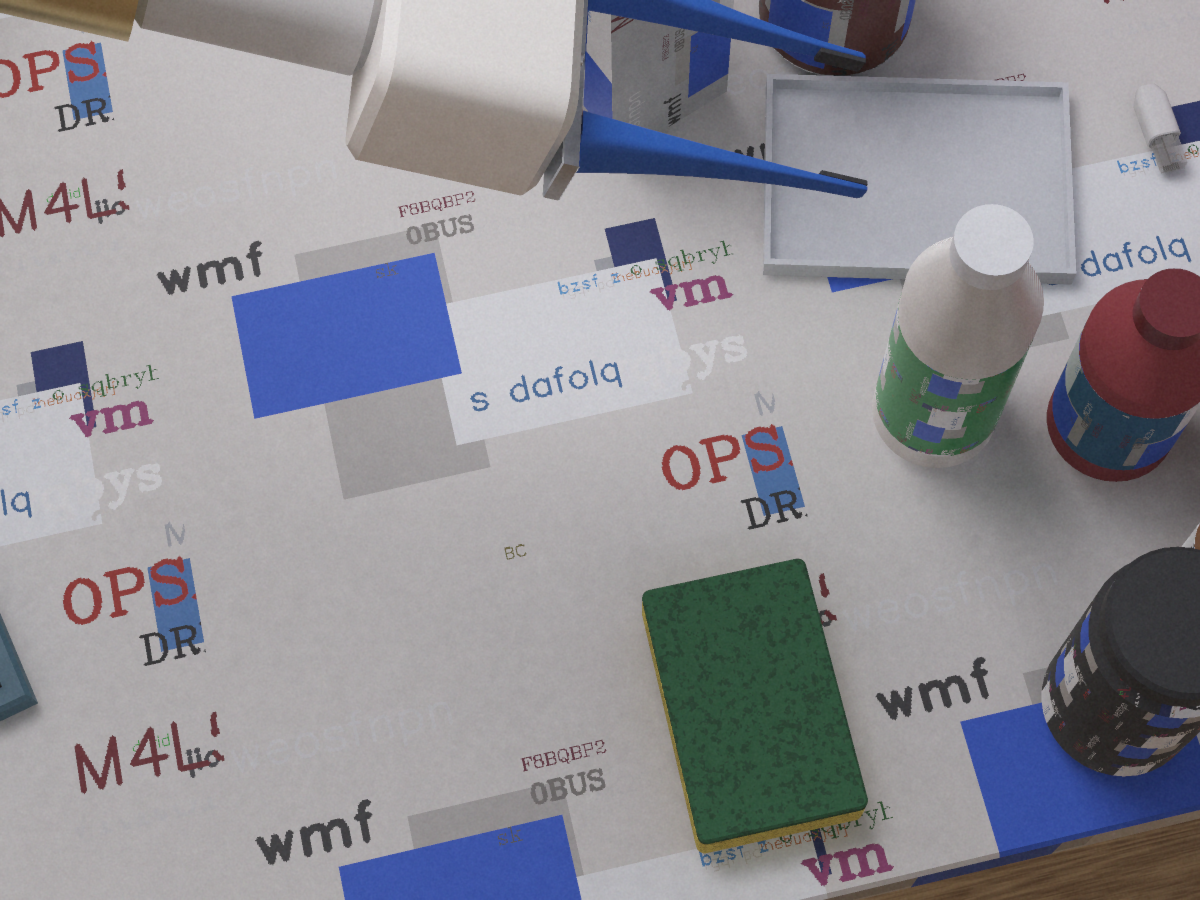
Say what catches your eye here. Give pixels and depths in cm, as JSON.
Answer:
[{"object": "tray", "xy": [914, 170], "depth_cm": 101.7}, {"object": "plug", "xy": [1159, 127], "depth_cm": 101.2}]

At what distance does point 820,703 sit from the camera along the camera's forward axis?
90.1 cm

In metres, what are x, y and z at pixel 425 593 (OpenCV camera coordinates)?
(-0.077, 0.063, 0.949)

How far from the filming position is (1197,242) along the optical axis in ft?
3.298

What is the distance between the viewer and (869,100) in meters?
1.031

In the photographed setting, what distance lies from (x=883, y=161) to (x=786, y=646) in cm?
25.1

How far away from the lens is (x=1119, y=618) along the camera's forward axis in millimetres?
808

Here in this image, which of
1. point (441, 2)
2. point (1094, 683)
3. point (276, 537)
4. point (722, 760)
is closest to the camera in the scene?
point (441, 2)

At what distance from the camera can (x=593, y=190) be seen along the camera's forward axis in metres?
1.019

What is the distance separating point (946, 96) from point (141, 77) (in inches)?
15.30

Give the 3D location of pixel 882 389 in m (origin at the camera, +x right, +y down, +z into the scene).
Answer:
(0.123, -0.026, 0.941)

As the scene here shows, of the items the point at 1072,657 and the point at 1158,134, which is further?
the point at 1158,134

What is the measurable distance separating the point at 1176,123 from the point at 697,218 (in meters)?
0.230

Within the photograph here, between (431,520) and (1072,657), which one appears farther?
(431,520)

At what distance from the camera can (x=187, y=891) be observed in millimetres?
904

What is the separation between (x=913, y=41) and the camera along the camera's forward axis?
104.6cm

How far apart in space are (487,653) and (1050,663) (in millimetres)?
242

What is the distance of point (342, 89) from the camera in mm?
1041
